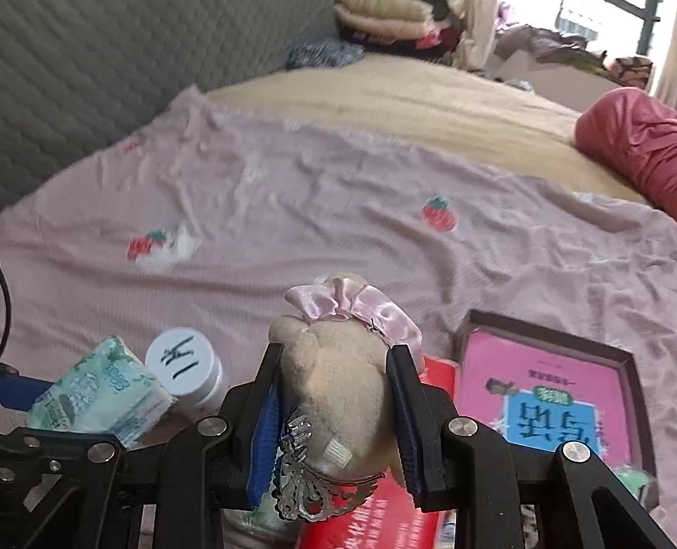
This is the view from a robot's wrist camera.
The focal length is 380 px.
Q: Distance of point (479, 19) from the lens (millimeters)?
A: Roughly 1990 millimeters
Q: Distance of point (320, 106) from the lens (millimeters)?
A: Roughly 893 millimeters
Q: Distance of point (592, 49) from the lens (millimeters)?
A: Roughly 2125 millimeters
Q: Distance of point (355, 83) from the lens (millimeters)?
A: Roughly 1112 millimeters
